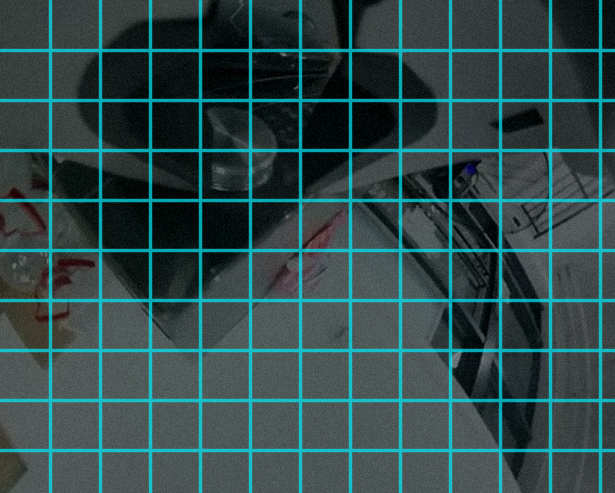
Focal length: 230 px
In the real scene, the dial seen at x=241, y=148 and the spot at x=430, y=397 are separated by 56 inches, point to point.
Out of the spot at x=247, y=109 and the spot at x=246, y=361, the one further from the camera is the spot at x=246, y=361.
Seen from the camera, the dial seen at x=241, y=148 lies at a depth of 5 inches.
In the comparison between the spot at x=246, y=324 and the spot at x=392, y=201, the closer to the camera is the spot at x=246, y=324.
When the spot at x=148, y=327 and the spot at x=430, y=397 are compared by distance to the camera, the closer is the spot at x=148, y=327.
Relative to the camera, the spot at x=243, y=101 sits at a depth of 6 inches.
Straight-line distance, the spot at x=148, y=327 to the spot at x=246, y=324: 15 inches.
